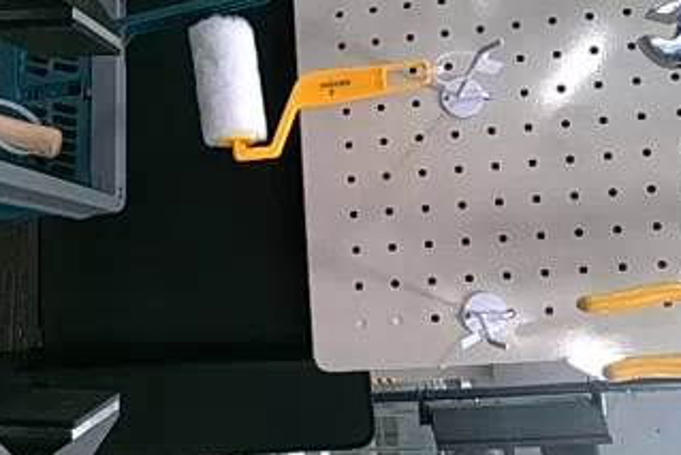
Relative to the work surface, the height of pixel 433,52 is 2.2 centimetres.
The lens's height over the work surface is 39.5 centimetres.
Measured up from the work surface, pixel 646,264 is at 2.6 centimetres.
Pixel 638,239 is 2.6 centimetres above the work surface.
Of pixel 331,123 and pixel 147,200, pixel 147,200 is lower.
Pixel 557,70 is 2.4 centimetres above the work surface.
